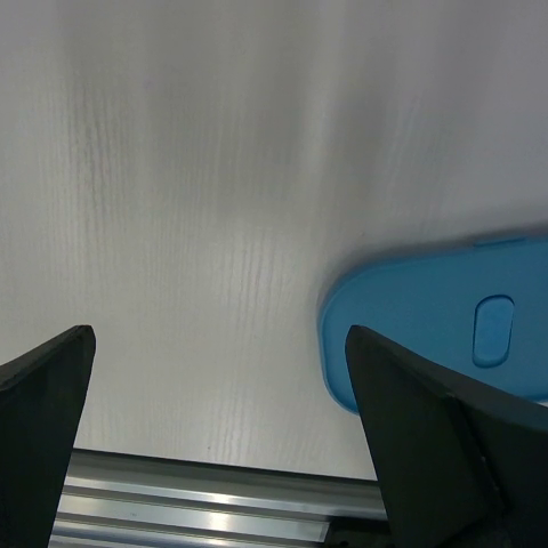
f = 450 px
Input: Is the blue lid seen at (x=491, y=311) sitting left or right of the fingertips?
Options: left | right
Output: right
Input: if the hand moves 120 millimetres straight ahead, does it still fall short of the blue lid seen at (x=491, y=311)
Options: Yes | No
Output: No
